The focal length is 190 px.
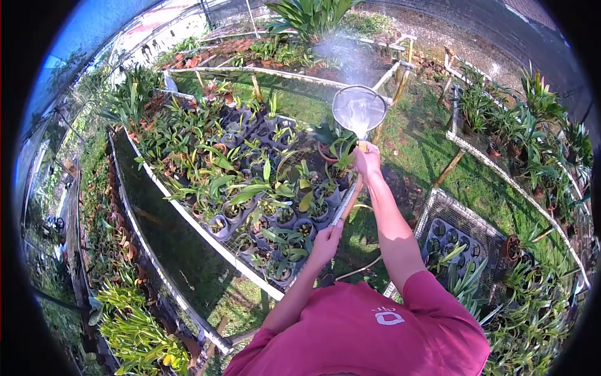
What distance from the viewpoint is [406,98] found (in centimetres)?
203.7

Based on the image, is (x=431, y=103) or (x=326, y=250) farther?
(x=431, y=103)

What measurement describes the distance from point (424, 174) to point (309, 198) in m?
1.361

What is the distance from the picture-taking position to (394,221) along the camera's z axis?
0.428 metres

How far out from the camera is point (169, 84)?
2367 millimetres

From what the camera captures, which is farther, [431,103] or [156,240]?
[431,103]

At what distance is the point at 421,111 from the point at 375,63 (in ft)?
3.189

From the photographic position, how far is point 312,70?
1.412 metres

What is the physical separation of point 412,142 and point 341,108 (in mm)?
1495

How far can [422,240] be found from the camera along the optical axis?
85.8 cm

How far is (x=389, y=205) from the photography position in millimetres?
444

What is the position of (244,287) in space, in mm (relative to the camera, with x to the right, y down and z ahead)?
(-533, 753, 1339)

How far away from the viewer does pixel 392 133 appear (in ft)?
6.043

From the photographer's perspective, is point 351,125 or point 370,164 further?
point 351,125

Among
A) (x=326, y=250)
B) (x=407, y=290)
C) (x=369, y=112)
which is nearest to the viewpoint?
(x=407, y=290)

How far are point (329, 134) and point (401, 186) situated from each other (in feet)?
3.422

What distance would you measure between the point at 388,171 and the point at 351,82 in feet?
2.987

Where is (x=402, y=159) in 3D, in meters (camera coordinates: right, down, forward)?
(0.886, -0.326, 1.724)

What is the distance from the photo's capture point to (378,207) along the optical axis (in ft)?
1.538

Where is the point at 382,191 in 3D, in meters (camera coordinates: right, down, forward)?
(0.178, -0.002, 0.462)

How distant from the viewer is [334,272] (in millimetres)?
1329

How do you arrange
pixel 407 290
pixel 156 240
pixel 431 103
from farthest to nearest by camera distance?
pixel 431 103
pixel 156 240
pixel 407 290

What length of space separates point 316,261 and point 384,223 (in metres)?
0.196
